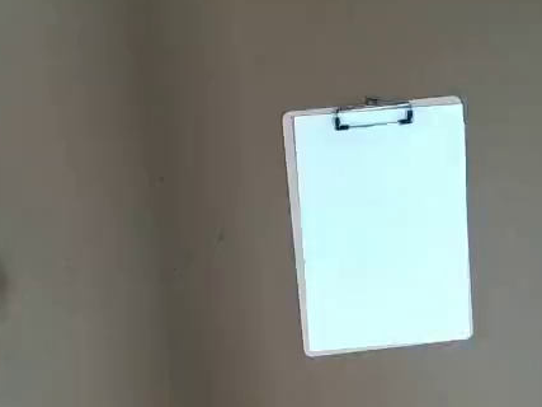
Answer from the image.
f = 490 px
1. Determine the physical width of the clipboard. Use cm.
Around 21.6 cm.
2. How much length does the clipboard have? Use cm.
Around 31.3 cm.
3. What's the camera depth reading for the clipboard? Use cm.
Around 60.3 cm.
